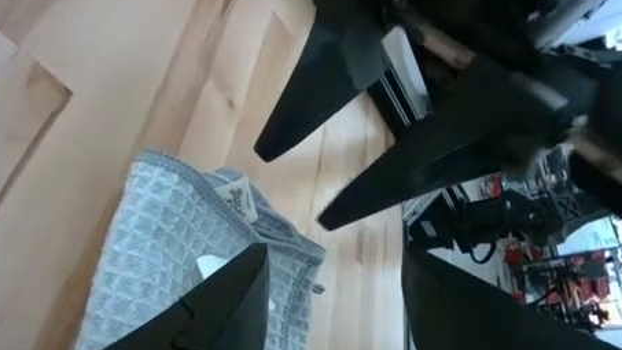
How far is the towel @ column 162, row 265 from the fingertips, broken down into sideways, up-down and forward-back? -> left: 57mm / down: 24mm / forward: 41mm
